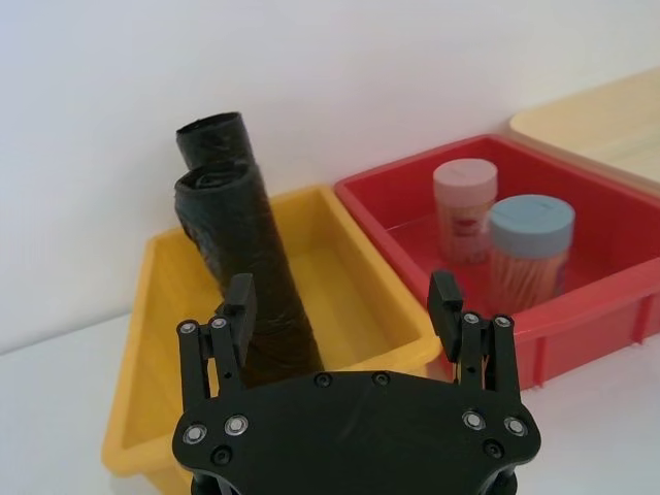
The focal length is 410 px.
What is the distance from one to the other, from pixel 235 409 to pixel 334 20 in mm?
330

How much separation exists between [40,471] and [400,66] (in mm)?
435

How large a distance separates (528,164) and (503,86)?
11.3 centimetres

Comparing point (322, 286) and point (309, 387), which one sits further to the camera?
point (322, 286)

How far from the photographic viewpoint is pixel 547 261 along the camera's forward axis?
26.3 cm

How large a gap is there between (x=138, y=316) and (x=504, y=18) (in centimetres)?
42.8

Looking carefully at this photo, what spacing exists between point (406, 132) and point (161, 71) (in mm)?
230

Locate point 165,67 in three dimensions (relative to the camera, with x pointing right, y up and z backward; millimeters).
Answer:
(-126, 140, -311)

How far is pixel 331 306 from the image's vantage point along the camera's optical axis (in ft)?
1.173

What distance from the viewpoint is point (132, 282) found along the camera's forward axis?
41.0 centimetres

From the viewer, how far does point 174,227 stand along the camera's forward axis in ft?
1.297

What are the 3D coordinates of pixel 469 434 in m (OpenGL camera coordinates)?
(0.036, -0.047, -0.102)

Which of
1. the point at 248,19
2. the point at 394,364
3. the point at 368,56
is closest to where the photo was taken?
the point at 394,364

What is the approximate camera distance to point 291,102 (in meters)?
0.355

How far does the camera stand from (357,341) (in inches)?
12.57

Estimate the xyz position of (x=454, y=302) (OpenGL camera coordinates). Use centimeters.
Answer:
(5.0, -2.1, -16.0)

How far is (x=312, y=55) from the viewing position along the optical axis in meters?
0.345

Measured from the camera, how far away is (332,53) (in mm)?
350

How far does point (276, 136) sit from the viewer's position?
14.37 inches

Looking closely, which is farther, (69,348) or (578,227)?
(69,348)

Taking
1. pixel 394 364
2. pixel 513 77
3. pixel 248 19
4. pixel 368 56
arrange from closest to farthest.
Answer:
pixel 394 364, pixel 248 19, pixel 368 56, pixel 513 77

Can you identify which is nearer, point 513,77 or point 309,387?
point 309,387

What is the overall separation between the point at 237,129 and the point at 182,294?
7.24 inches
